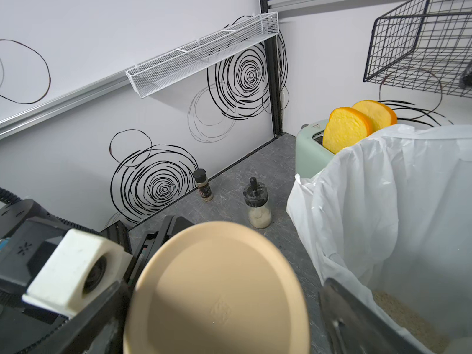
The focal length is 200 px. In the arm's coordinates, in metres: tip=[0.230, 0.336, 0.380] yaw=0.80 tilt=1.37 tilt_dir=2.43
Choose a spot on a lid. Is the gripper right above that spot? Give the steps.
Lid: at (217, 296)
Going straight down, the gripper lands at: (226, 289)
Gap right in the picture ≈ -0.001 m
Gap up in the picture ≈ -0.006 m
Picture right, in the arm's axes = (cos(yaw), sin(yaw)) = (cos(0.80), sin(0.80)) = (0.697, 0.717)
Picture up, in the arm's axes = (-sin(yaw), cos(yaw)) = (-0.717, 0.697)
Move = gap right · picture right + gap up · picture up = -0.001 · (0.697, 0.717) + (-0.006) · (-0.717, 0.697) = (0.004, -0.005) m
New position = tip + move = (0.230, 0.336) + (0.004, -0.005) = (0.234, 0.331) m
Distance to move = √(0.004² + (-0.005)²) = 0.006 m
Lined up (within 0.02 m)? 0.006 < 0.02, so yes
